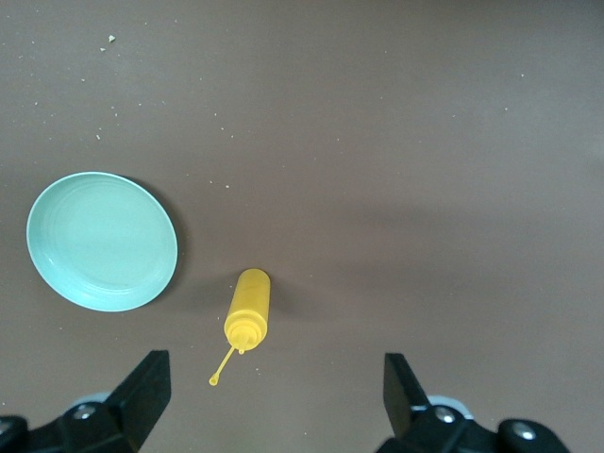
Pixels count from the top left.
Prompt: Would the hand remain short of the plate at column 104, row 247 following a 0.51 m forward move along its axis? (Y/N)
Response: N.

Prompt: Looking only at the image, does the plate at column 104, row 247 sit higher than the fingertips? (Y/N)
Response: Y.

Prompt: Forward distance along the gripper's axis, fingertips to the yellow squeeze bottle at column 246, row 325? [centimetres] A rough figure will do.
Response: 23 cm.

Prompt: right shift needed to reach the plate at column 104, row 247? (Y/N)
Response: N.

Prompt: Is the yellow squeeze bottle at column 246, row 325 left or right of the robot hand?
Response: My answer: left.

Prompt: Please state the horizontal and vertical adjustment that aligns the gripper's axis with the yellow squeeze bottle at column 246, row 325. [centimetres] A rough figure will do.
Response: It's 5 cm to the left and 7 cm down.

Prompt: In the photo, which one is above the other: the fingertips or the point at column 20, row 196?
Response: The point at column 20, row 196 appears above the fingertips in the photo.

